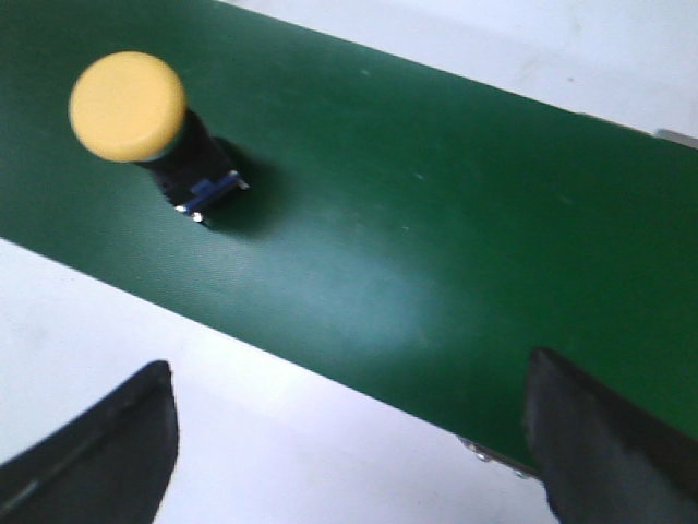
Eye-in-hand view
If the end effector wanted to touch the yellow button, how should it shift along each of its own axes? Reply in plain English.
About 68 millimeters to the left, 57 millimeters up and 72 millimeters forward.
